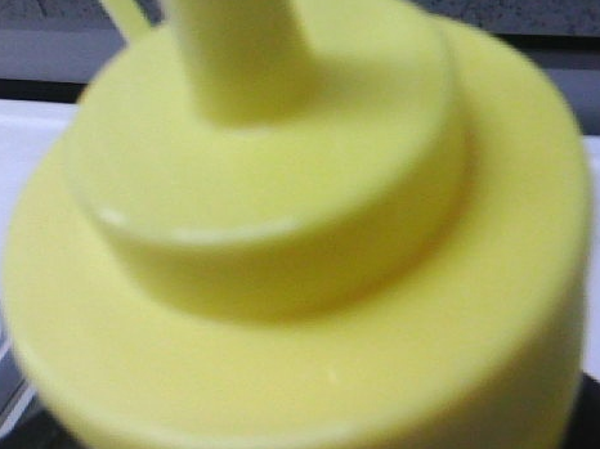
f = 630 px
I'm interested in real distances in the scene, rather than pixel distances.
Now find how far point (147, 357) is from point (348, 256).
19 millimeters
How much distance separates the camera from point (482, 73)?
[a] 72 millimeters
[b] 34 millimeters
[a]
Next: point (147, 357) or point (3, 121), which is closer to the camera?
[a] point (3, 121)
[b] point (147, 357)
[b]
How far from the camera would you say point (469, 212) is?
[a] 97 millimeters
[b] 60 millimeters
[c] 158 millimeters
[d] 258 millimeters
[b]
